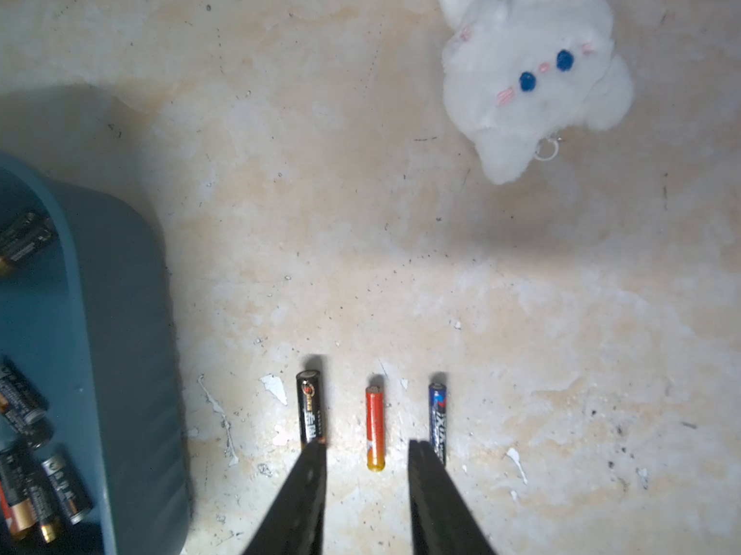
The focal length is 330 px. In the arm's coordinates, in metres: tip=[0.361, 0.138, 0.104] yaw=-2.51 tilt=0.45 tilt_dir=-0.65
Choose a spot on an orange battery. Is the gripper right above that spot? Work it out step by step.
Orange battery: at (373, 393)
Spot straight below the gripper: (382, 366)
Gap right in the image ≈ -0.004 m
Gap up in the image ≈ -0.012 m
Image right, in the arm's axes = (cos(yaw), sin(yaw)) = (cos(-2.51), sin(-2.51)) = (-0.807, -0.590)
Image up, in the arm's axes = (-sin(yaw), cos(yaw)) = (0.590, -0.807)
Move = gap right × image right + gap up × image up = -0.004 × (-0.807, -0.590) + (-0.012) × (0.590, -0.807) = (-0.004, 0.012) m
Target = tip + move = (0.361, 0.138) + (-0.004, 0.012) = (0.357, 0.150) m
Distance to move = √((-0.004)² + 0.012²) = 0.013 m
Lined up (within 0.02 m)? 0.013 < 0.02, so yes
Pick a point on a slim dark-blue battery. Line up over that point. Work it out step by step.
Slim dark-blue battery: at (437, 389)
Spot straight below the gripper: (382, 366)
Gap right in the image ≈ 0.031 m
Gap up in the image ≈ -0.009 m
Image right, in the arm's axes = (cos(yaw), sin(yaw)) = (cos(-2.51), sin(-2.51)) = (-0.807, -0.590)
Image up, in the arm's axes = (-sin(yaw), cos(yaw)) = (0.590, -0.807)
Move = gap right × image right + gap up × image up = 0.031 × (-0.807, -0.590) + (-0.009) × (0.590, -0.807) = (-0.030, -0.011) m
Target = tip + move = (0.361, 0.138) + (-0.030, -0.011) = (0.331, 0.127) m
Distance to move = √((-0.030)² + (-0.011)²) = 0.032 m
Already lined up (within 0.02 m)? 0.032 ≥ 0.02, so no
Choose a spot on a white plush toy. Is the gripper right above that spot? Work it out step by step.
White plush toy: at (537, 75)
Spot straight below the gripper: (382, 366)
Gap right in the image ≈ 0.064 m
Gap up in the image ≈ 0.127 m
Image right, in the arm's axes = (cos(yaw), sin(yaw)) = (cos(-2.51), sin(-2.51)) = (-0.807, -0.590)
Image up, in the arm's axes = (-sin(yaw), cos(yaw)) = (0.590, -0.807)
Move = gap right × image right + gap up × image up = 0.064 × (-0.807, -0.590) + 0.127 × (0.590, -0.807) = (0.023, -0.140) m
Target = tip + move = (0.361, 0.138) + (0.023, -0.140) = (0.384, -0.002) m
Distance to move = √(0.023² + (-0.140)²) = 0.142 m
Lined up (within 0.02 m)? 0.142 ≥ 0.02, so no
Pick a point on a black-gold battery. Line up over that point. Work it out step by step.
Black-gold battery: at (309, 377)
Spot straight below the gripper: (382, 366)
Gap right in the image ≈ -0.039 m
Gap up in the image ≈ -0.005 m
Image right, in the arm's axes = (cos(yaw), sin(yaw)) = (cos(-2.51), sin(-2.51)) = (-0.807, -0.590)
Image up, in the arm's axes = (-sin(yaw), cos(yaw)) = (0.590, -0.807)
Move = gap right × image right + gap up × image up = -0.039 × (-0.807, -0.590) + (-0.005) × (0.590, -0.807) = (0.029, 0.027) m
Target = tip + move = (0.361, 0.138) + (0.029, 0.027) = (0.390, 0.165) m
Distance to move = √(0.029² + 0.027²) = 0.040 m
Already lined up (within 0.02 m)? 0.040 ≥ 0.02, so no
